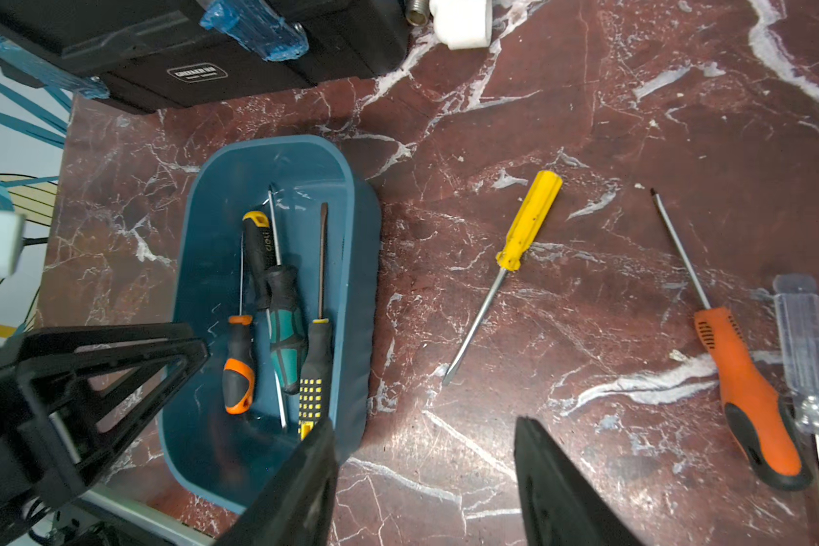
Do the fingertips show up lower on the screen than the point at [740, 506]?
No.
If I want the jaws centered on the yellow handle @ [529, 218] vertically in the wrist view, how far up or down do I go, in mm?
Estimate: 5 mm up.
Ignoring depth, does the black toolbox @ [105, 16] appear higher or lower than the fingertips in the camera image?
In the camera image, the black toolbox @ [105, 16] appears higher than the fingertips.
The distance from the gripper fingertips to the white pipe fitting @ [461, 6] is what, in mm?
Approximately 261 mm.
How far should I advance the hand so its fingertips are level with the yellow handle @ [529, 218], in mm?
Something like 145 mm.
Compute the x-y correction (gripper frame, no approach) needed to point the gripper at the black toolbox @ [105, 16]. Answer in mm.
The gripper should go 238 mm left and 122 mm up.
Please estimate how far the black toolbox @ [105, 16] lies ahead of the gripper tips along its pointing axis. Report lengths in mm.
It's 226 mm.
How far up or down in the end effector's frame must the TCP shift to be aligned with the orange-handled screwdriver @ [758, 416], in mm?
Move the gripper 57 mm down.
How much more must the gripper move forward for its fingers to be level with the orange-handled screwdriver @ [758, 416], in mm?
That'd be 52 mm.
